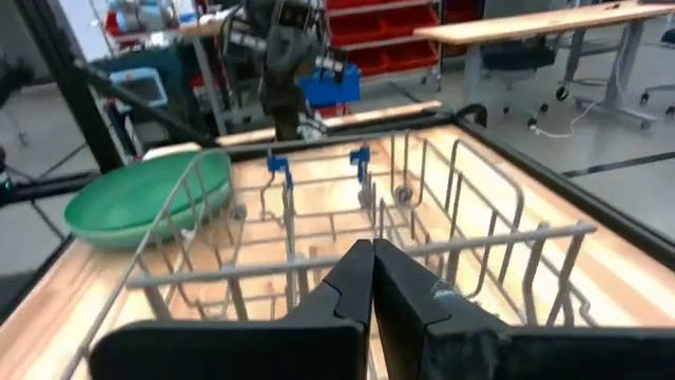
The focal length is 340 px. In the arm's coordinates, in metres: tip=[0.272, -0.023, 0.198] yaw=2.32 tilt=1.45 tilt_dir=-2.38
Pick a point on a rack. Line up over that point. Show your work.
Rack: at (348, 228)
Spot straight below the gripper: below the picture
Gap right in the picture ≈ -0.028 m
Gap up in the picture ≈ 0.309 m
Picture right, in the arm's axes = (cos(yaw), sin(yaw)) = (cos(2.32), sin(2.32)) = (-0.681, 0.732)
Picture up, in the arm's axes = (-sin(yaw), cos(yaw)) = (-0.732, -0.681)
Move = gap right × picture right + gap up × picture up = -0.028 × (-0.681, 0.732) + 0.309 × (-0.732, -0.681) = (-0.207, -0.231) m
New position = tip + move = (0.272, -0.023) + (-0.207, -0.231) = (0.065, -0.254) m
Distance to move = √((-0.207)² + (-0.231)²) = 0.310 m
Lined up already (within 0.02 m)? 0.310 ≥ 0.02, so no
